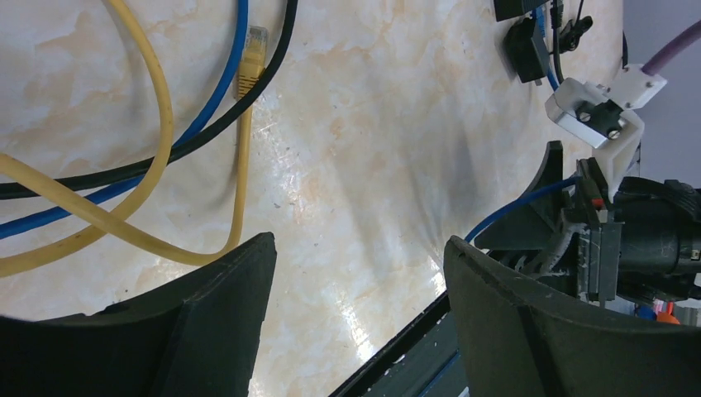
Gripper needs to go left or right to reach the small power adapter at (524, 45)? right
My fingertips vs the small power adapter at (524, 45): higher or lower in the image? lower
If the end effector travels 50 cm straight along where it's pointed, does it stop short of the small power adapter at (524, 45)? no
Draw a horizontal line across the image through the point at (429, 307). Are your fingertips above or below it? above
